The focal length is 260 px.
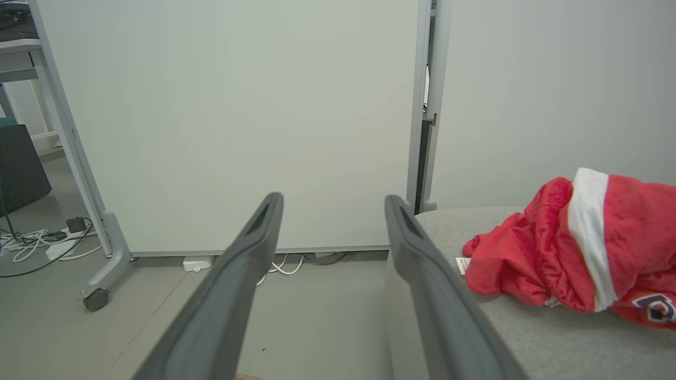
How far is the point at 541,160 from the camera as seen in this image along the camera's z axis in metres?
0.73

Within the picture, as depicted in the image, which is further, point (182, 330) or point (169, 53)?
point (169, 53)

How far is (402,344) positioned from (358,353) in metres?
0.29

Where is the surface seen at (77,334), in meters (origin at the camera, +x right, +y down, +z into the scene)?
(-0.705, 0.399, 0.667)

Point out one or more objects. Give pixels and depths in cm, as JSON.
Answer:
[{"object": "clothing", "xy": [586, 253], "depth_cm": 22.4}]

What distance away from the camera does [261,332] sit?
0.67 meters

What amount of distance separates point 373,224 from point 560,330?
1.964ft

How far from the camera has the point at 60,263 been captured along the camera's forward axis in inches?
37.73

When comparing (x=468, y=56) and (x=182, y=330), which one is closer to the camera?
(x=182, y=330)

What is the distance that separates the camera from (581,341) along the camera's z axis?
0.23m

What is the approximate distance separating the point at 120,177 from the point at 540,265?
102.0cm

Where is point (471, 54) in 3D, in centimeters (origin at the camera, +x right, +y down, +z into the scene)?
(33.9, -33.5, 62.9)

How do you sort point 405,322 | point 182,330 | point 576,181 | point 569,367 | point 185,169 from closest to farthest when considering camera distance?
point 182,330 → point 569,367 → point 576,181 → point 405,322 → point 185,169

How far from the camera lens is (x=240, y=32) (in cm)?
62.5

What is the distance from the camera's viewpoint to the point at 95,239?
111.0 centimetres

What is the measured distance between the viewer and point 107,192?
0.80 meters

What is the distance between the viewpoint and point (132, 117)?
707 millimetres

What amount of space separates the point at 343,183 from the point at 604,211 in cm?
59.7
